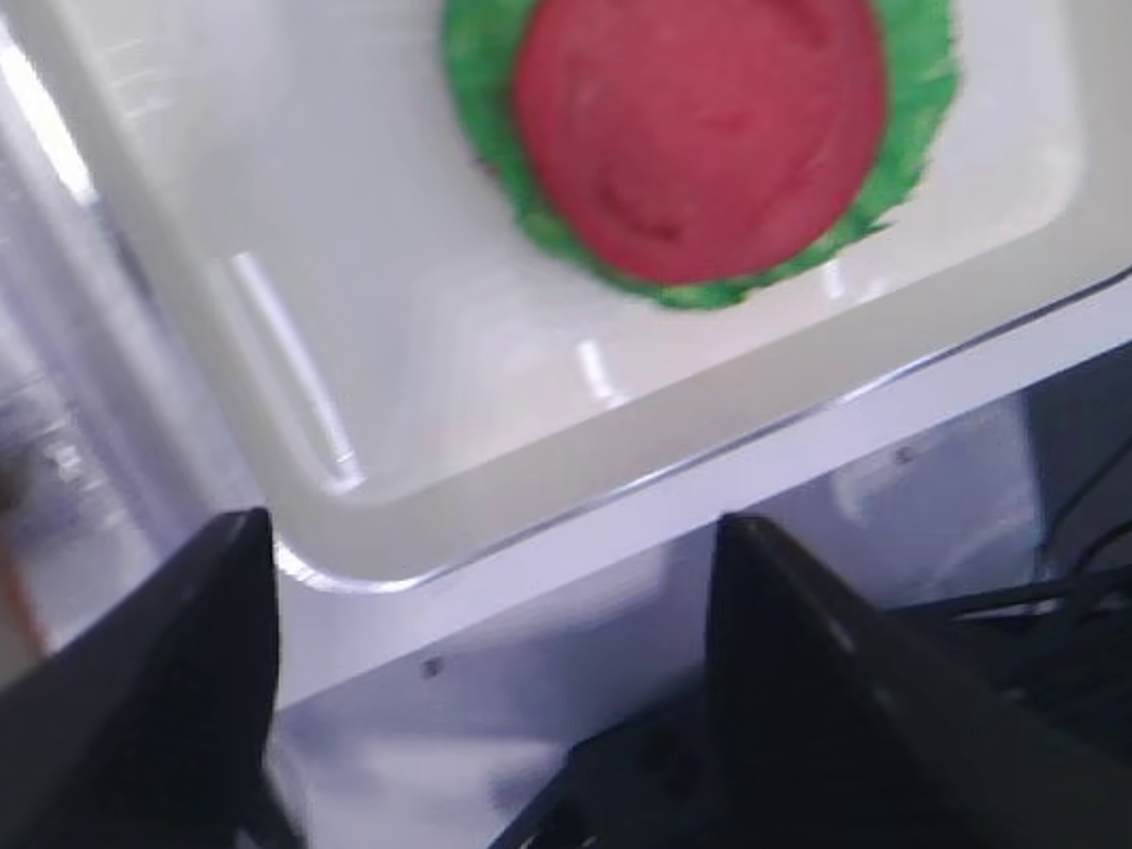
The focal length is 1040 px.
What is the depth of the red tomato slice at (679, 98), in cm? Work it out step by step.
Actual span ≈ 7.9 cm
Opposite edges: (528, 153), (878, 26)
Span in pixels = √((878 - 528)² + (153 - 26)²) = 372 px
Depth = focal length · actual span / span in pixels = 1040 · 7.9 / 372 = 22.1 cm
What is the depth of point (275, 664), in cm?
11.8
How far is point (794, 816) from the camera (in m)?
0.094
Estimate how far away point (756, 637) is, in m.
0.103
